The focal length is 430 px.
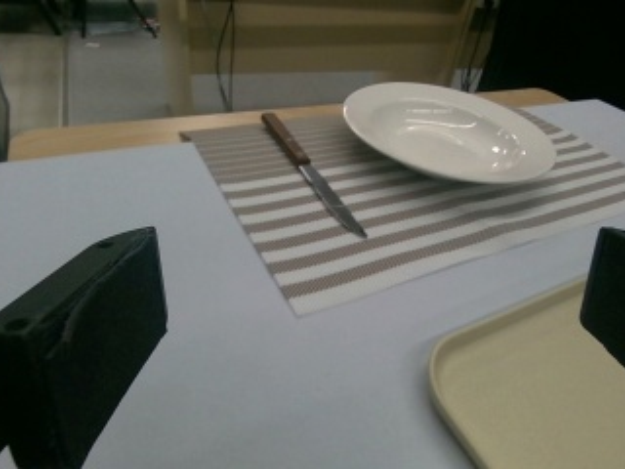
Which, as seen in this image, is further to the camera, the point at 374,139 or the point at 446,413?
the point at 374,139

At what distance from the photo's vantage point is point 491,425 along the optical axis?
0.211 m

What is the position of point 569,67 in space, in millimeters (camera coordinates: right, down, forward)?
(664, -432, 1064)

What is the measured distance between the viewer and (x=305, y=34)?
5.303 ft

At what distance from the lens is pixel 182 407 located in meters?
0.207

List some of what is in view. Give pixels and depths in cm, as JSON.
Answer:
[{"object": "knife", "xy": [315, 184], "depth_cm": 36.6}, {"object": "empty beige tray", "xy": [547, 389], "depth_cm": 23.0}, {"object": "striped placemat", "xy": [459, 221], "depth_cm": 35.2}, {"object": "white deep plate", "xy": [446, 127], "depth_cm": 47.6}]

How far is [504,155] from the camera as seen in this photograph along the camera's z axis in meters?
0.419

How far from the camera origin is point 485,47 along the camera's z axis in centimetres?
194.0

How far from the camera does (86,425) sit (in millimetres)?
65

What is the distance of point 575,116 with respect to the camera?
592mm

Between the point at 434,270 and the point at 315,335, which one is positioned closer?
the point at 315,335

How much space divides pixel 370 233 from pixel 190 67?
1375 millimetres

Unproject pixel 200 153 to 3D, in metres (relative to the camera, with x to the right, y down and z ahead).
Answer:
(-0.102, -0.074, 0.391)

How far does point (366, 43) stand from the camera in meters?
1.765

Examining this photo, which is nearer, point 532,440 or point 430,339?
point 532,440

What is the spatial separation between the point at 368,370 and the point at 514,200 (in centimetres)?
25.0

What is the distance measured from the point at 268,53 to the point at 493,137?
132.8 cm

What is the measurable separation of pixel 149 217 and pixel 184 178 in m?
0.057
